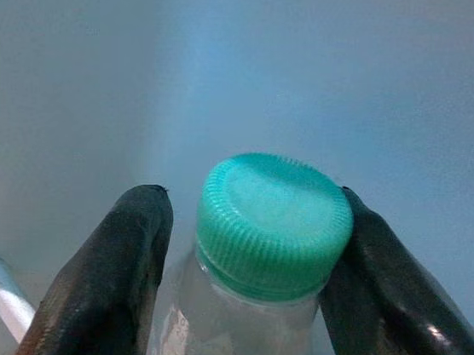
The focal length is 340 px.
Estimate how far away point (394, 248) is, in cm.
6.7
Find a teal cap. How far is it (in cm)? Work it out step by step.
Position in the image: (275, 219)
Endpoints: (197, 210), (345, 245)
Size in the image = sqrt((345 - 197)**2 + (245 - 210)**2) = 152 px
Real size ~ 3.2 cm
Depth = focal length * real size / size in the image = 340 * 3.2 / 152 = 7.2 cm
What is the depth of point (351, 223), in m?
0.07
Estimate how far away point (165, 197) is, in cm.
8.7
